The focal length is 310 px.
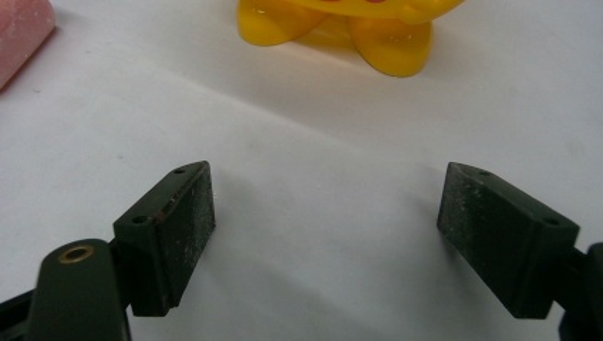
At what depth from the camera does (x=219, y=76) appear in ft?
0.437

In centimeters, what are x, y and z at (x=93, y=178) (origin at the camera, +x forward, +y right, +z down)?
(11.1, -7.5, 0.3)

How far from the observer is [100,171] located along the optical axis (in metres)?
0.112

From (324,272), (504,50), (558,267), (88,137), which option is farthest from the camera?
(504,50)

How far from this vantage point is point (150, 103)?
0.415ft

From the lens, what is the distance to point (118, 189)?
0.109 metres

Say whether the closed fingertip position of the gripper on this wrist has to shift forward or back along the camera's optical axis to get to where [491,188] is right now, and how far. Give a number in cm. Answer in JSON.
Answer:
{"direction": "back", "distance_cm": 4.0}

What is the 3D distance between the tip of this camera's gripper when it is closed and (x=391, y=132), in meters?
0.035

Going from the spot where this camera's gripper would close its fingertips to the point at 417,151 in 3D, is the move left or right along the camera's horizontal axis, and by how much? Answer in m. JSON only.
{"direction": "right", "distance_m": 0.035}

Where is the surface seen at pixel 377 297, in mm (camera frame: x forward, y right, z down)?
(94, 23, 39)

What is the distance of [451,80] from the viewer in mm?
133

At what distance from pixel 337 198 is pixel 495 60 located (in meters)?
0.101

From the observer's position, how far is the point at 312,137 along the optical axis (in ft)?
0.391

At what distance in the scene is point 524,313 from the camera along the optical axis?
6.5 cm

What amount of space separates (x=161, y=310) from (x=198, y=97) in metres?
0.088

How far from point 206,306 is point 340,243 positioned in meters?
0.045

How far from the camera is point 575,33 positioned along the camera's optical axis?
0.148 metres

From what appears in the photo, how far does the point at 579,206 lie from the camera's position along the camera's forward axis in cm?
10.7

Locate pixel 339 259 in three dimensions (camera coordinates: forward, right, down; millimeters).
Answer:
(99, 12, 28)

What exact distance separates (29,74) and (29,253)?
0.271ft

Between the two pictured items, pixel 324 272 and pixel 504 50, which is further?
pixel 504 50

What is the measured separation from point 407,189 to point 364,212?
1.8cm

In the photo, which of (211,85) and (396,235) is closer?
(396,235)

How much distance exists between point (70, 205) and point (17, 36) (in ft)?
0.259

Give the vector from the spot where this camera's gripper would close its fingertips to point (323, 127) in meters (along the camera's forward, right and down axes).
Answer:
(0.009, 0.000, -0.023)

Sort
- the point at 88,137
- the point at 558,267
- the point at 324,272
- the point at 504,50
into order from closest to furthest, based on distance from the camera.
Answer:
the point at 558,267
the point at 324,272
the point at 88,137
the point at 504,50

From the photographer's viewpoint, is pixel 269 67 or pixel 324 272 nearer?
pixel 324 272
